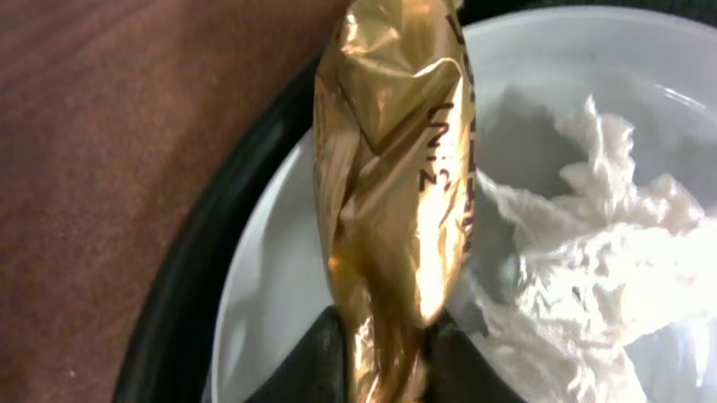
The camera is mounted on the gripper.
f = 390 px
1. What's the distance from the claw tips to the wrapper at (x=394, y=80)?
(A) 0.098 metres (B) 0.057 metres
B
2. Is the plate at (x=671, y=74) positioned to the left or right of the gripper in this frame?
(A) left (B) right
B
3. Estimate the camera's range to the plate at (x=671, y=74).
(A) 0.113 metres (B) 0.167 metres
A
4. Estimate the vertical offset, in the tool frame, from the end-effector axis to the plate at (x=671, y=74).
(A) up 0.052 metres (B) down 0.052 metres
A
